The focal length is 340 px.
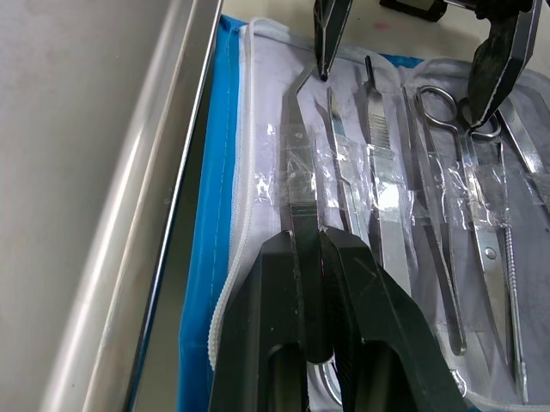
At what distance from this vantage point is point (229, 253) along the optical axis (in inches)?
3.97

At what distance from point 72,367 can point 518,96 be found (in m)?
0.233

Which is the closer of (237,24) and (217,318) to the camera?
(217,318)

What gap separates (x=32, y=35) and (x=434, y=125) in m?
0.192

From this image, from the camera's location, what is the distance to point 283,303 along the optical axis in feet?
0.207

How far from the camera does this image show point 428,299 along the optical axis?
0.384 feet

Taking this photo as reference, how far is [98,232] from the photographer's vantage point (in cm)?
12.1

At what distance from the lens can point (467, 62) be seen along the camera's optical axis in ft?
0.588

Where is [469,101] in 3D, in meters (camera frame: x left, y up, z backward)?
(-0.093, 0.050, -0.162)

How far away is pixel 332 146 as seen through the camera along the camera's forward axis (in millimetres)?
136

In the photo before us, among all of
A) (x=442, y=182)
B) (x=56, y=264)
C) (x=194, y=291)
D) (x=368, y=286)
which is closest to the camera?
(x=368, y=286)

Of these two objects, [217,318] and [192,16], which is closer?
[217,318]

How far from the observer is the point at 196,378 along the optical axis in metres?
0.084

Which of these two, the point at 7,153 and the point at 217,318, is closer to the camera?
the point at 217,318

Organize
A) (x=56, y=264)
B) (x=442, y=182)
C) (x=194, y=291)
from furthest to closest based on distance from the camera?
(x=442, y=182)
(x=56, y=264)
(x=194, y=291)

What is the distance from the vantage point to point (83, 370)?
4.07 inches

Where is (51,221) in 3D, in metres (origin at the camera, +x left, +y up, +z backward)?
(0.082, -0.006, -0.121)

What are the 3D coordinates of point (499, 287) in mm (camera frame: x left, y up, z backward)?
(-85, -31, -127)

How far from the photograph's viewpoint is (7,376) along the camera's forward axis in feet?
0.332

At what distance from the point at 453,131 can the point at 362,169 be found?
57 millimetres

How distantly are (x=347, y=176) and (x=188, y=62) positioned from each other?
83mm

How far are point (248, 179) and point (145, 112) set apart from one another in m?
0.063

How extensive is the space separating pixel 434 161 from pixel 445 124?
0.025 m
